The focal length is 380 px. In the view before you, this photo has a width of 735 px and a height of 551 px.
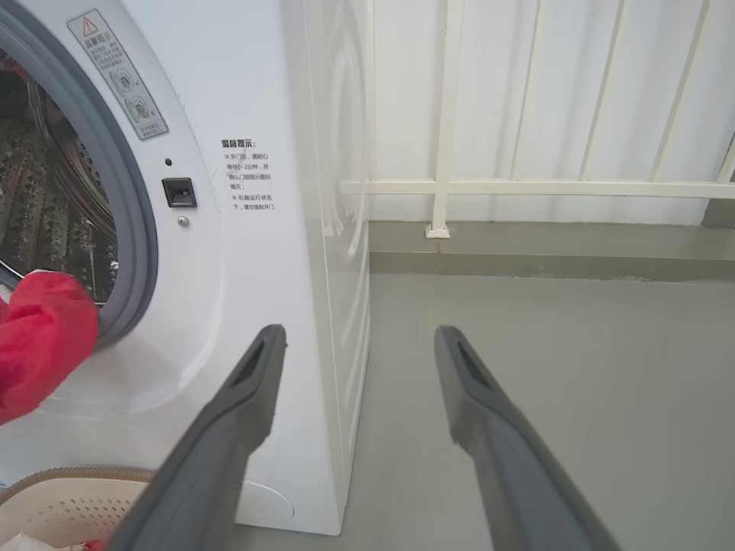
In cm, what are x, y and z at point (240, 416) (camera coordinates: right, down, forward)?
(-2.6, 2.8, 7.2)

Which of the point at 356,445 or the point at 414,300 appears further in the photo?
the point at 414,300

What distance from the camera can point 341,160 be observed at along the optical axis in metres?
0.397

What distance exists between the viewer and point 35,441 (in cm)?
43.2

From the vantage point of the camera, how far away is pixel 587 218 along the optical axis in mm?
1308

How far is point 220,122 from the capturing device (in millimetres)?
238

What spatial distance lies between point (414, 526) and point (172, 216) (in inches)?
19.76

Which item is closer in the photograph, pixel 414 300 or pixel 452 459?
pixel 452 459

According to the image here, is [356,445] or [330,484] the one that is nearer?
[330,484]

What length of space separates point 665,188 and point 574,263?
34.8 centimetres

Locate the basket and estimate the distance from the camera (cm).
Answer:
(61, 505), 42.8 cm

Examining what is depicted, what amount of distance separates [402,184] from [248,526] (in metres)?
0.987

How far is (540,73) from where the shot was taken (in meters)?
1.101

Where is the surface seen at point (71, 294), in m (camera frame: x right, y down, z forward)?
(-0.279, 0.017, 0.334)

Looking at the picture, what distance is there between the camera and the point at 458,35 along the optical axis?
0.963 meters

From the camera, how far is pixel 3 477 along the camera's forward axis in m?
0.494

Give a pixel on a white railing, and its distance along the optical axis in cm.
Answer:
(547, 188), 115.1 cm

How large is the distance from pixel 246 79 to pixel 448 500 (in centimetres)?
57.8

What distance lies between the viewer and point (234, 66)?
0.734 feet
